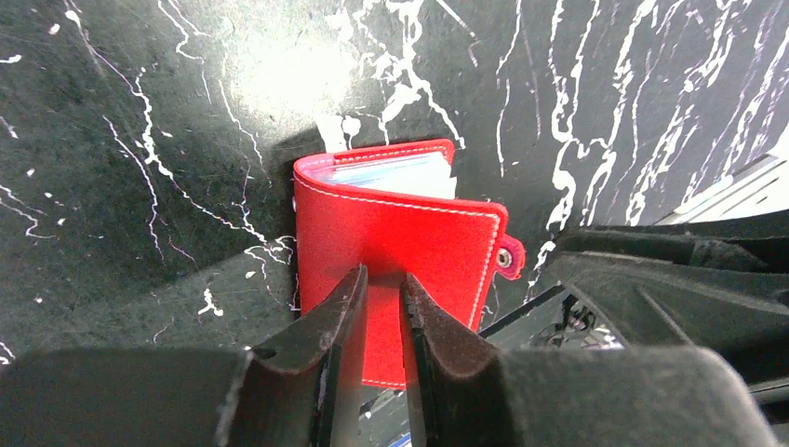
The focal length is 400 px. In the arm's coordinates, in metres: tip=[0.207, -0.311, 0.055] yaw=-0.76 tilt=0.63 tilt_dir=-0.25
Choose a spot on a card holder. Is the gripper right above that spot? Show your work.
Card holder: at (434, 237)
Going straight down, the gripper lands at: (380, 274)
Error right in the picture ≈ 0.016 m
Error up in the picture ≈ 0.017 m
Picture right, in the arm's axes = (cos(yaw), sin(yaw)) = (cos(-0.76), sin(-0.76)) = (0.725, -0.689)
Picture up, in the arm's axes = (-sin(yaw), cos(yaw)) = (0.689, 0.725)
Move = error right × picture right + error up × picture up = 0.016 × (0.725, -0.689) + 0.017 × (0.689, 0.725) = (0.023, 0.001) m
Goal = tip + move = (0.207, -0.311) + (0.023, 0.001) = (0.230, -0.310) m
Distance to move = √(0.023² + 0.001²) = 0.023 m
Lined up (within 0.02 m)? 0.023 ≥ 0.02, so no
